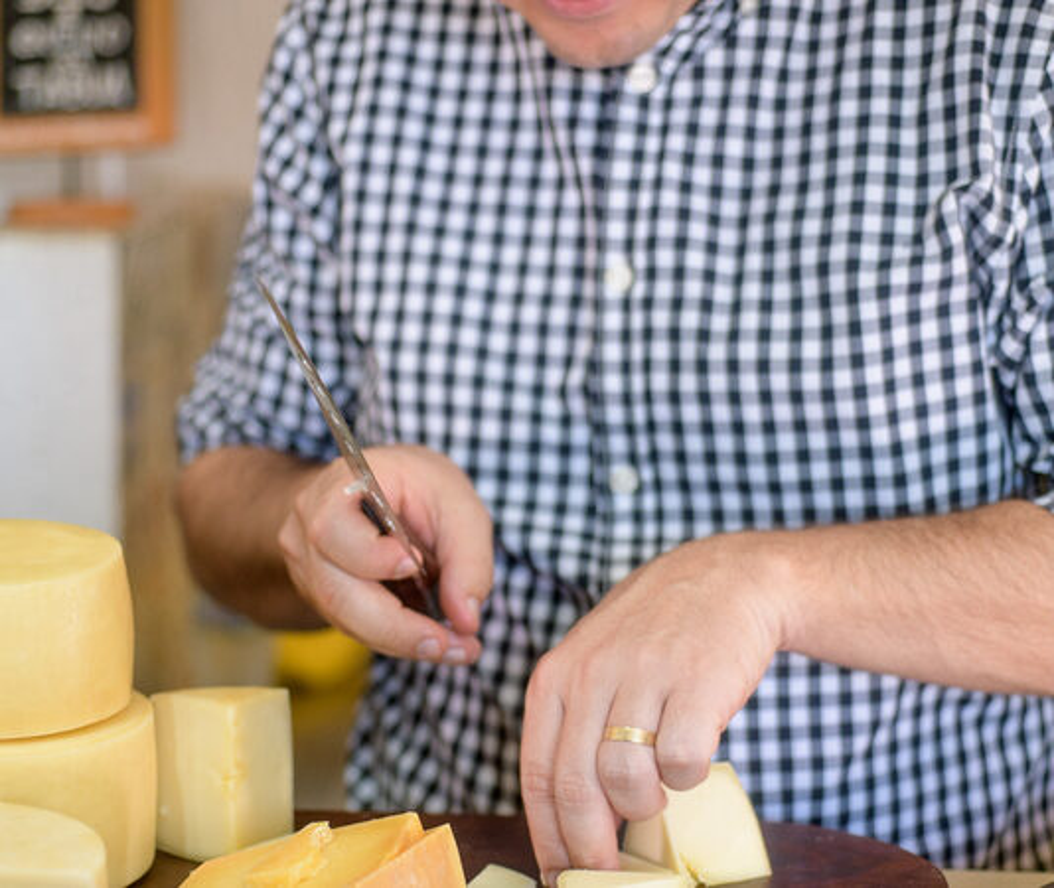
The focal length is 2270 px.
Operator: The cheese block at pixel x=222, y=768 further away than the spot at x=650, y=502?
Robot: No
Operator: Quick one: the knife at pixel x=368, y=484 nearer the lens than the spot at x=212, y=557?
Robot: Yes
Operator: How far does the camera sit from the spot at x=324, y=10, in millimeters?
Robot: 1356
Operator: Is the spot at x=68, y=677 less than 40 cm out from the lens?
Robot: No
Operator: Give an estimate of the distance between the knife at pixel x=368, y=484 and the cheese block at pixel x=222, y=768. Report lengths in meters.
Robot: 0.151
